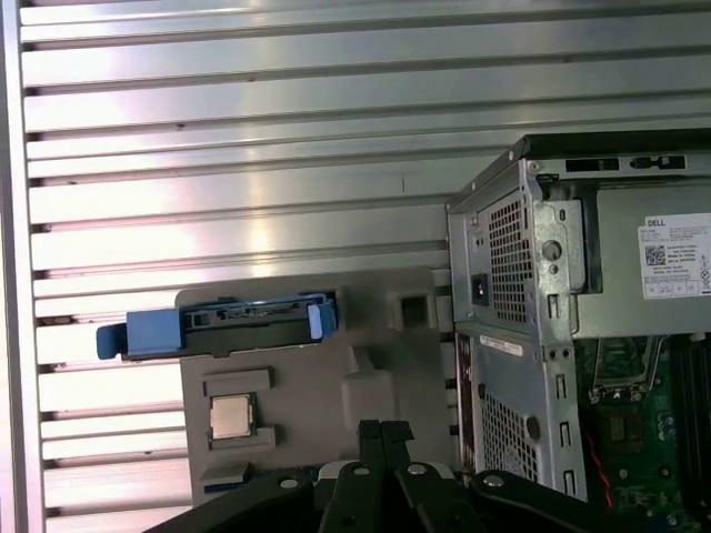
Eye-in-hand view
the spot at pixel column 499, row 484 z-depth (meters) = 0.108
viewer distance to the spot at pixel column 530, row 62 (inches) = 15.4
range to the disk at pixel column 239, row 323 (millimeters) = 221
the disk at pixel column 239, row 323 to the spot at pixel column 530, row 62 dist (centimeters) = 34.9
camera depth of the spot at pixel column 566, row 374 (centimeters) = 20.7
